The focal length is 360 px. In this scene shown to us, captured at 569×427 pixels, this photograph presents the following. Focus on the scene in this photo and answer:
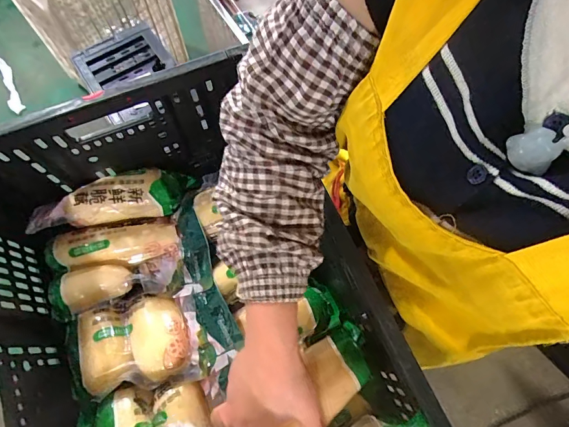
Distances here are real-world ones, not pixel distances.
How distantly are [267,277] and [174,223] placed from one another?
28.8 centimetres

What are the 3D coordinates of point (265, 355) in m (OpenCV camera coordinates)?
(-0.017, 0.124, 0.317)

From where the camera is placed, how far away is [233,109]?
30.2cm

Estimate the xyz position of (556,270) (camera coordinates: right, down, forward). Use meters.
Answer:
(0.134, 0.028, 0.179)

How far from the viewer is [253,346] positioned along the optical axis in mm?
321

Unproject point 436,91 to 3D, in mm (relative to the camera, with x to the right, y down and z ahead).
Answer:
(78, -62, 186)

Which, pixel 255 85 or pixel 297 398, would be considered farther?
pixel 297 398

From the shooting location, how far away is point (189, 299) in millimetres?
495

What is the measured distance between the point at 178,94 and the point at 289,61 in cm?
25.3

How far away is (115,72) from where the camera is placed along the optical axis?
0.896 m

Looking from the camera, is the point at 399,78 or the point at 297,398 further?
the point at 297,398

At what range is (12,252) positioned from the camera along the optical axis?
470mm

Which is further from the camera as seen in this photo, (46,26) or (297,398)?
(46,26)

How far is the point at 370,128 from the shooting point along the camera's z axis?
0.717 ft

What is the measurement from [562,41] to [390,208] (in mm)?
113

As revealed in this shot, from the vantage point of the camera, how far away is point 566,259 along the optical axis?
17.5cm

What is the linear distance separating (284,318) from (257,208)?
100 mm

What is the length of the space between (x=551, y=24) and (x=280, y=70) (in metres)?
0.164

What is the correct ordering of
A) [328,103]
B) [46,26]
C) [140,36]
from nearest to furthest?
[328,103] → [140,36] → [46,26]

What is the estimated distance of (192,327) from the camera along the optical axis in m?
0.479

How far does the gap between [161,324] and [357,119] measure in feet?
1.255

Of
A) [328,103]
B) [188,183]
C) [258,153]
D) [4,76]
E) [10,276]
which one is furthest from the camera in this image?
[4,76]

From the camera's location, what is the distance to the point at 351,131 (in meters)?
0.243
